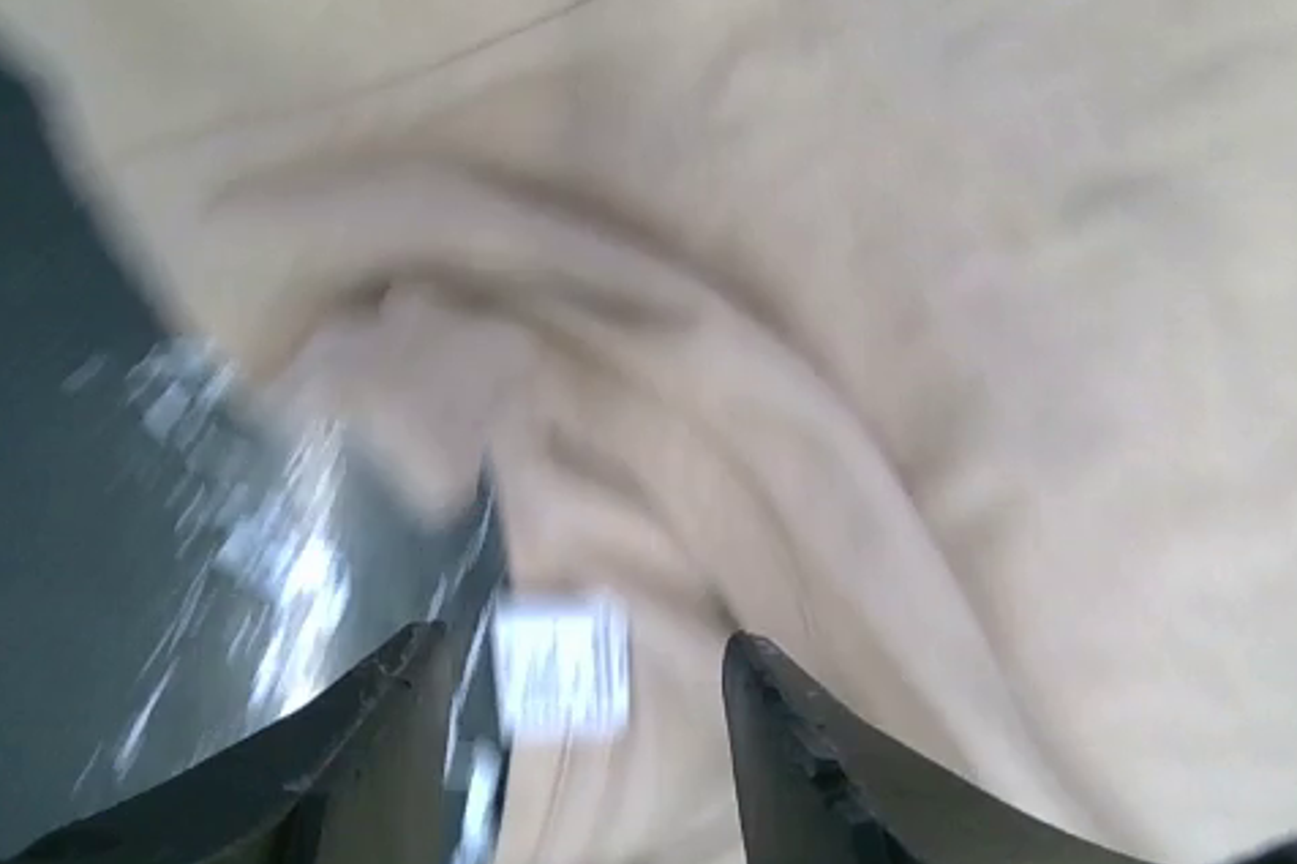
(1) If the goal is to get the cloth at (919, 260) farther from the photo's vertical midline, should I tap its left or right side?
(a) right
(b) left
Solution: b
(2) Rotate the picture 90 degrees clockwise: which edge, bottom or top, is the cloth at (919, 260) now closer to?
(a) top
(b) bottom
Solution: b
